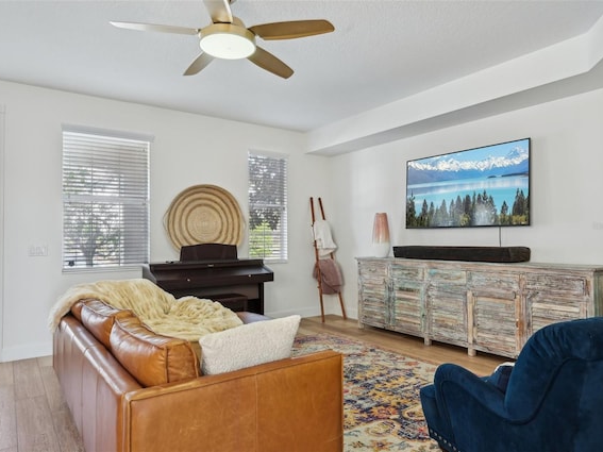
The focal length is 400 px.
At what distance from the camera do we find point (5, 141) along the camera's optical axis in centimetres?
390

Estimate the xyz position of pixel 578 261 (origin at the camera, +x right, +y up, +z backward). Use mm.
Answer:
(2463, -313, -3650)

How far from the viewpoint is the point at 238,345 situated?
1583mm

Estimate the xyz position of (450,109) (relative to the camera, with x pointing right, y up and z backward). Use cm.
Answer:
(148, 117, -405)

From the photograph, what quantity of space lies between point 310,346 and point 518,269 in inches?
84.7

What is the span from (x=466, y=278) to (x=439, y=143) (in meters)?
1.68

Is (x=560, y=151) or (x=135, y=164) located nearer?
(x=560, y=151)

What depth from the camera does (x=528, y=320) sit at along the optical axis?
11.6 ft

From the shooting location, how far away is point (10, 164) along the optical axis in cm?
392

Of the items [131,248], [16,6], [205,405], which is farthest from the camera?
[131,248]

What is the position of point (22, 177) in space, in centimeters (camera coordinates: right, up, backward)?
(-282, 49, -398)

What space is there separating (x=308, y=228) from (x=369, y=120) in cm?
190

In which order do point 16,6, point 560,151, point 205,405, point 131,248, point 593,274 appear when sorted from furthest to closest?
point 131,248 > point 560,151 > point 593,274 > point 16,6 > point 205,405

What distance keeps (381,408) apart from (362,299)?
2.44 metres

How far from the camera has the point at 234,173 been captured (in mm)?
5359

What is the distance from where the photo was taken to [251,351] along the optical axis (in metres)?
1.62

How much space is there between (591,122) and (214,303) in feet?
12.2

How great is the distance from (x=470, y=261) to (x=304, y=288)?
8.53ft

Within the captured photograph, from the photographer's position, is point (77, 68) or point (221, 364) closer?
point (221, 364)

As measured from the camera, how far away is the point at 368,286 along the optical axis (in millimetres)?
5030

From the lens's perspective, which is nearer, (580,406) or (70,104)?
(580,406)

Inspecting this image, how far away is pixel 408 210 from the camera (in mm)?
5016

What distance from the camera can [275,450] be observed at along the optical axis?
5.16ft
